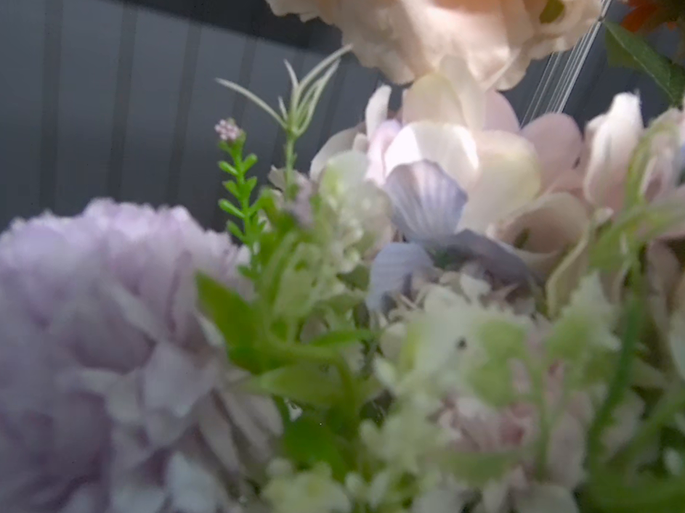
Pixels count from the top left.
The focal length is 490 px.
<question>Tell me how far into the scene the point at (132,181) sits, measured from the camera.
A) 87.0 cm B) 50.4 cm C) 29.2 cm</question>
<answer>B</answer>
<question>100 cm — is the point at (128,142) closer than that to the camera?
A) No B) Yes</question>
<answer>B</answer>
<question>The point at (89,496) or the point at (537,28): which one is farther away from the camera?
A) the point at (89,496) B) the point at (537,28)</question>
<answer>B</answer>
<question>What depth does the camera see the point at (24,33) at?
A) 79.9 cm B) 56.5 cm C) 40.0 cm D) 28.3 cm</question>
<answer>C</answer>
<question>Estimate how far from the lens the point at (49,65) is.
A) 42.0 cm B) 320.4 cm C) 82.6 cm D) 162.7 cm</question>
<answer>A</answer>
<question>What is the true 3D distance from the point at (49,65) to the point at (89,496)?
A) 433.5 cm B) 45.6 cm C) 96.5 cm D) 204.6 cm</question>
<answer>B</answer>
